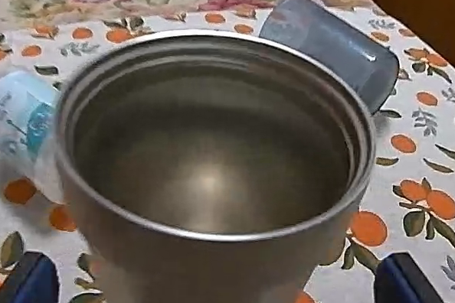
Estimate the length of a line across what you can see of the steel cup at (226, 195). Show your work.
Physical size ≈ 8.1 cm
Edge pixels: (88, 247), (373, 142)
Size in the image = √((373 − 88)² + (247 − 142)²) = 304 px
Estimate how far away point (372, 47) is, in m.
0.328
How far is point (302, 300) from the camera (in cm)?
23.1
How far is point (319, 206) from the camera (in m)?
0.151
